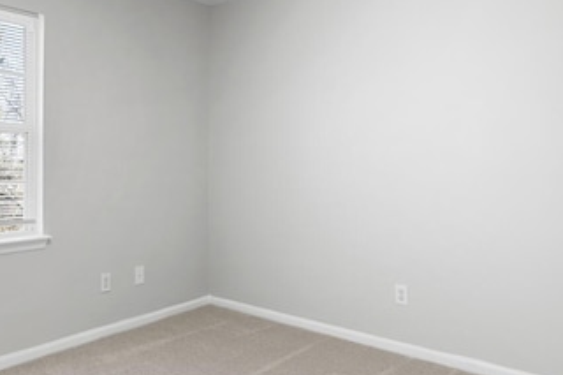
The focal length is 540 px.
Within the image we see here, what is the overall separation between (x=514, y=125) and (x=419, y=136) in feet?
1.66

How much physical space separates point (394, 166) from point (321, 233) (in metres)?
0.69

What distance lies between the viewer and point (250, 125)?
4.11 m

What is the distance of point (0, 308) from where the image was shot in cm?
285

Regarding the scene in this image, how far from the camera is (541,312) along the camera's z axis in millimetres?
3119

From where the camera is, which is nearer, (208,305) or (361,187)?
(361,187)

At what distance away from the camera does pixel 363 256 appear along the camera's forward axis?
3.65m

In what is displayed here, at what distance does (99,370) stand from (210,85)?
2351 millimetres

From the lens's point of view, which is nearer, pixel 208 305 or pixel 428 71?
pixel 428 71

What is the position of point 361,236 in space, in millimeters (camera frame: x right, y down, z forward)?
(492, 310, 3652)

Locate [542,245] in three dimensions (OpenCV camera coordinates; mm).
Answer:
(1319, 289, 3096)

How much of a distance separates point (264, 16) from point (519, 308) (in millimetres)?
2491

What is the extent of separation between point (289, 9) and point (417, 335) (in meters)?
2.32

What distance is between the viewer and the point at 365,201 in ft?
11.9

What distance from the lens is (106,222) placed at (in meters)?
3.50

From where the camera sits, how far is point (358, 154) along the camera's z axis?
12.0ft

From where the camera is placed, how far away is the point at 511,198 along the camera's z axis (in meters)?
3.17

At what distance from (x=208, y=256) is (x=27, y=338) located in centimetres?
168

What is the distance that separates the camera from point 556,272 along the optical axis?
3.07 m

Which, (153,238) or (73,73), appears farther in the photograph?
(153,238)

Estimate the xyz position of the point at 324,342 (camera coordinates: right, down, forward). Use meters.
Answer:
(0.25, 0.99, 3.63)
